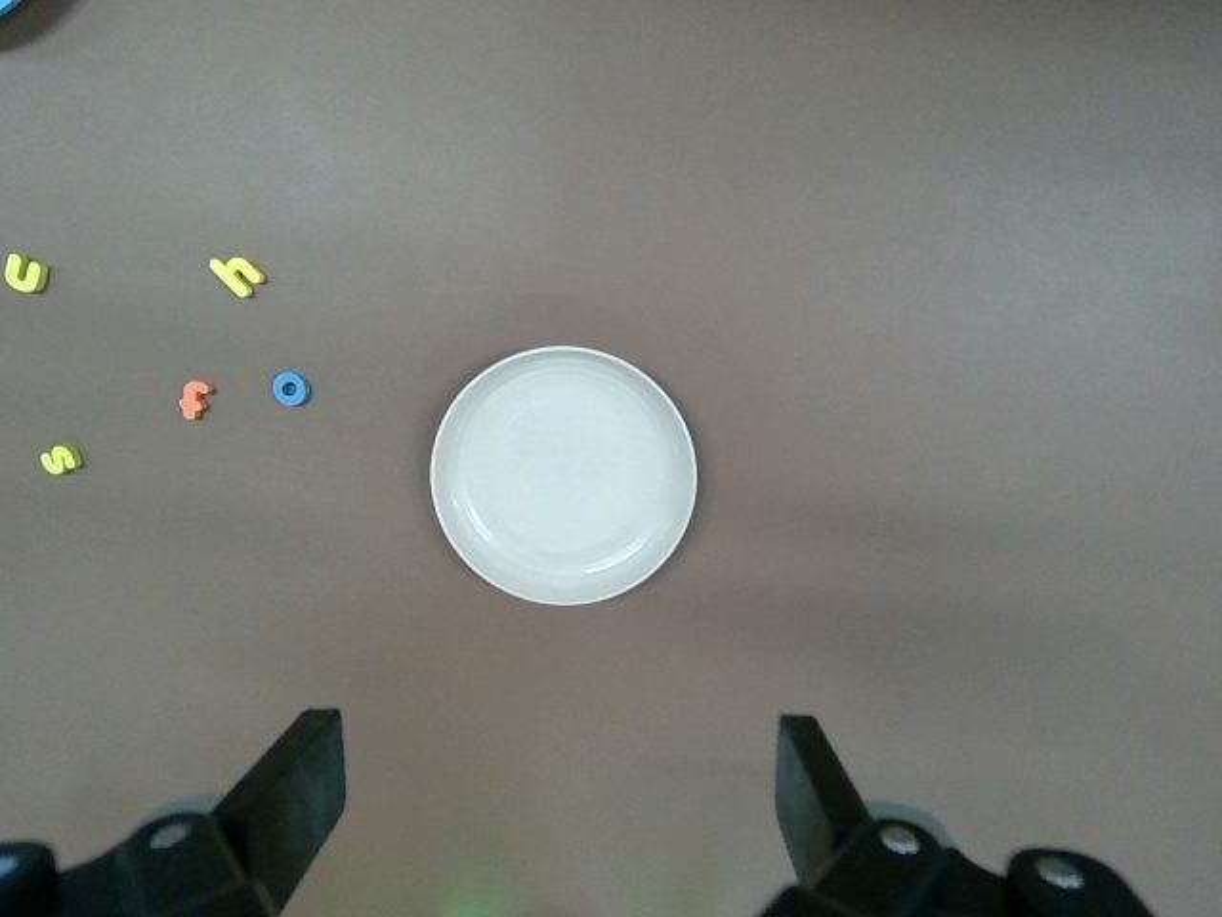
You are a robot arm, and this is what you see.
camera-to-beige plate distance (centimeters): 56.9
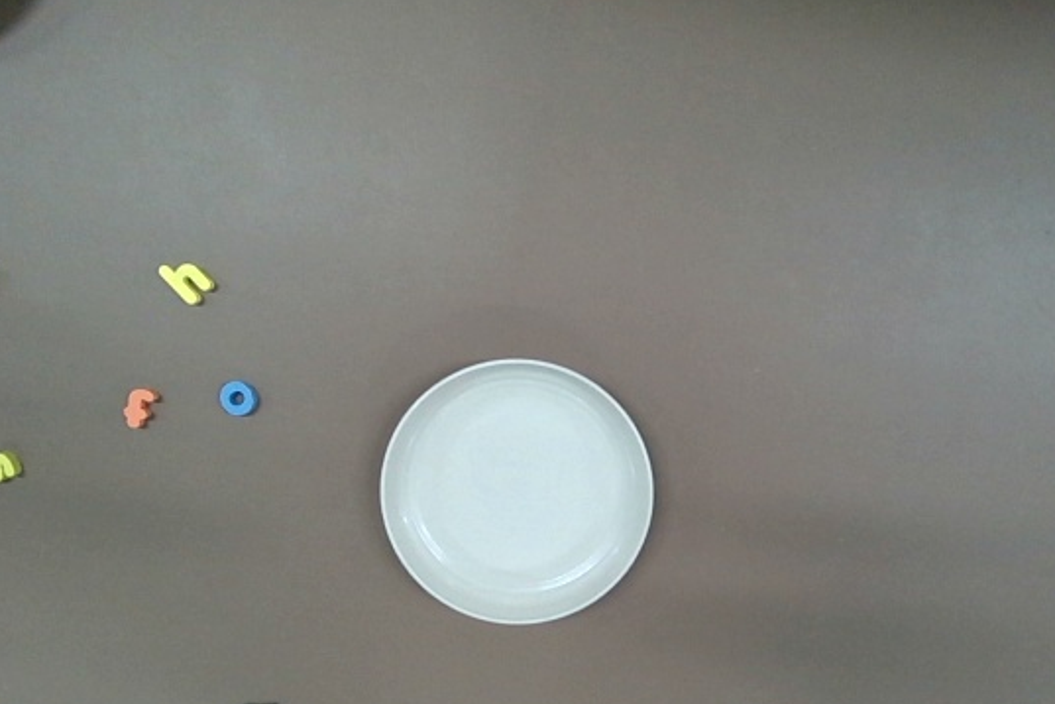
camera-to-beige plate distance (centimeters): 57.1
